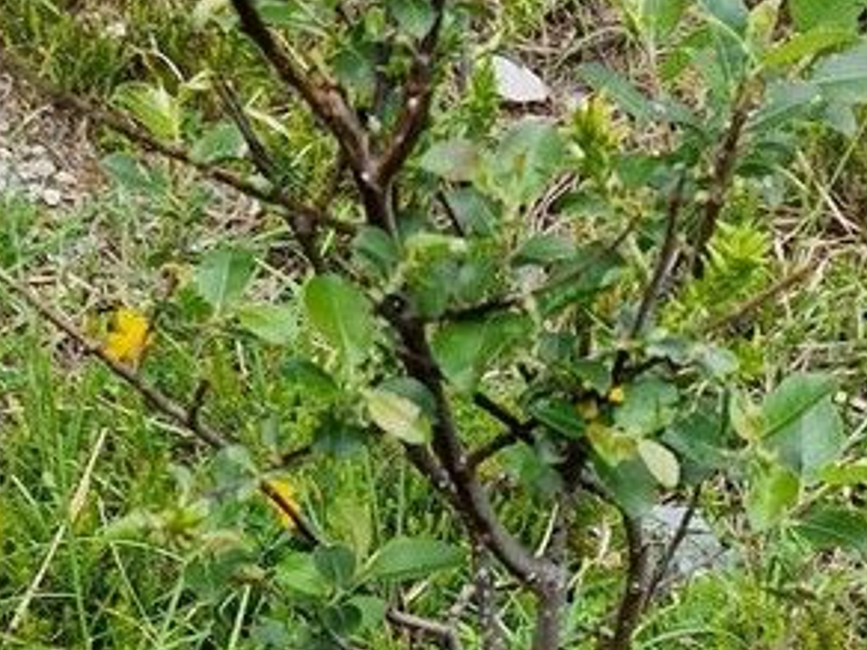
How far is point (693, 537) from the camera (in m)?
3.46
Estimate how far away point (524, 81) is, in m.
4.06
